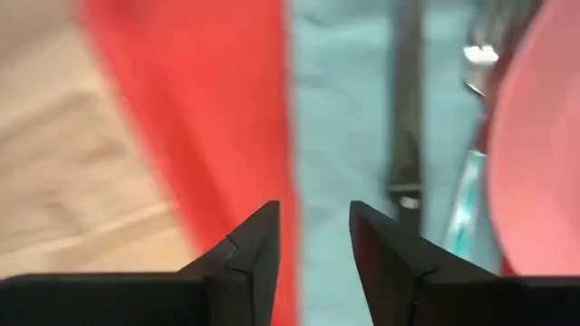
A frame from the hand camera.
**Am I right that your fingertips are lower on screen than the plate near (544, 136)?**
yes

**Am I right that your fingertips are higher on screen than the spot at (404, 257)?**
yes

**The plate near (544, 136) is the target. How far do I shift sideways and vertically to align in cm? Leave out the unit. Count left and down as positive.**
[-12.3, -1.8]

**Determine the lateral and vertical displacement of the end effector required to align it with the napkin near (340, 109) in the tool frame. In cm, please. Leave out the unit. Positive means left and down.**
[-1.7, -2.9]

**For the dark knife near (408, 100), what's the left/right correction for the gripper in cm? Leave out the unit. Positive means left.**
-5.4

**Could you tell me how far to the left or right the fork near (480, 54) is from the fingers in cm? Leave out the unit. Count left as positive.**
-8.6

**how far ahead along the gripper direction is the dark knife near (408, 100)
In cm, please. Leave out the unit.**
6.9

